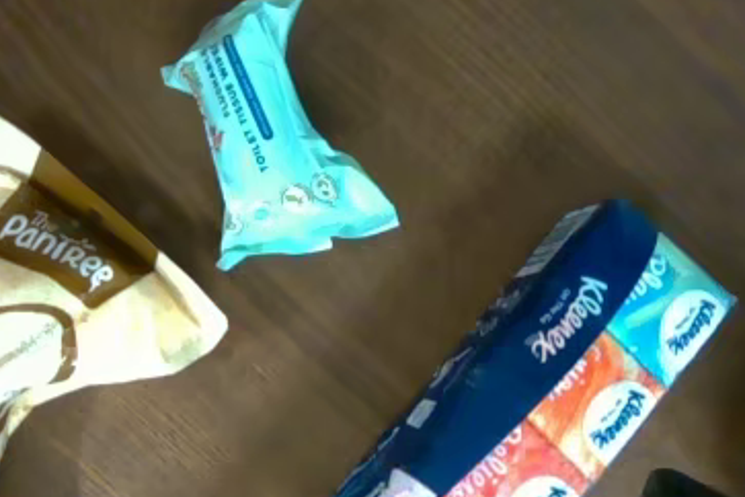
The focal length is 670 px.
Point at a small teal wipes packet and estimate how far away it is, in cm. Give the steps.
Pixel: (300, 194)
Edges: (220, 16), (312, 252)
Span in pixels = √((312 - 220)² + (252 - 16)²) = 253 px
True span ≈ 11.1 cm
Distance from the camera = focal length · true span / span in pixels = 670 · 11.1 / 253 = 29.4 cm
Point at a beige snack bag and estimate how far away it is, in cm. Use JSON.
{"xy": [72, 313], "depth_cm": 27.1}
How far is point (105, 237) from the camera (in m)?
0.288
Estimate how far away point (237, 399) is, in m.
0.317
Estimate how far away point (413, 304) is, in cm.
33.3
